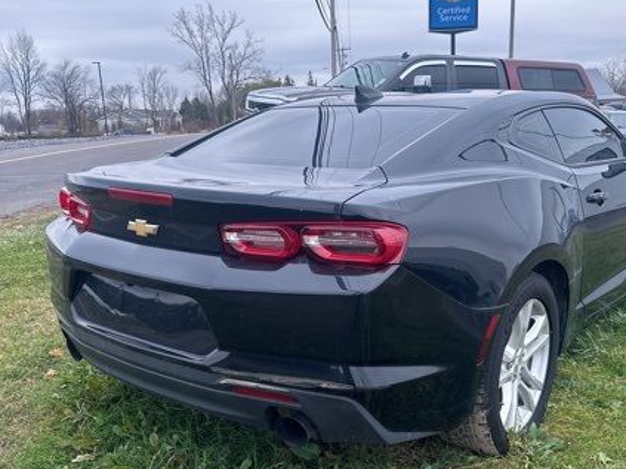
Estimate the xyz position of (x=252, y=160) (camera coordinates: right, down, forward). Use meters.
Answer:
(-0.27, -0.32, 3.16)

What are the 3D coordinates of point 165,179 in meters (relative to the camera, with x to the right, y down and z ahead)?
(-0.56, -0.21, 2.73)

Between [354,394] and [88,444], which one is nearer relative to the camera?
[354,394]

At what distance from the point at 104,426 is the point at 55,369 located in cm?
83

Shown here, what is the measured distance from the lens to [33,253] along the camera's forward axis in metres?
6.55

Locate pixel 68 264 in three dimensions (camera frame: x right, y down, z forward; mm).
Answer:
(-986, 121, 2890)

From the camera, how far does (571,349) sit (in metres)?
4.03

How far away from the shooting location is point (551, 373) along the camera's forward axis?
3.14 m

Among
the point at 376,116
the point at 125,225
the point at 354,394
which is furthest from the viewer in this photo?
the point at 376,116

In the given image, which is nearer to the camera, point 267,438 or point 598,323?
point 267,438

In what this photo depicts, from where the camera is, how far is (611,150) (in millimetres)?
4277

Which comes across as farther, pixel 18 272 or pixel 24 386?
pixel 18 272

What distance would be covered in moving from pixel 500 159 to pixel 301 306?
1335 millimetres

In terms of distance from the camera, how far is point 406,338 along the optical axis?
7.57 feet

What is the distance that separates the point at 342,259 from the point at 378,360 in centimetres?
35

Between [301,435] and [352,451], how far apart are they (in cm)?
54

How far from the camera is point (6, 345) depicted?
4.16 meters

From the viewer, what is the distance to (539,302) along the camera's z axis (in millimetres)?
3008

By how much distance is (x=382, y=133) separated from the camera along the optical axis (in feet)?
10.2

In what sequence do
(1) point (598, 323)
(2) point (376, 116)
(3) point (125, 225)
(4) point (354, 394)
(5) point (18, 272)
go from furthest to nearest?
(5) point (18, 272) → (1) point (598, 323) → (2) point (376, 116) → (3) point (125, 225) → (4) point (354, 394)

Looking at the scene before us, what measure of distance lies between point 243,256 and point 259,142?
3.85ft

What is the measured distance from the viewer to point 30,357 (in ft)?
13.0

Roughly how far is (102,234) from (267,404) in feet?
3.31
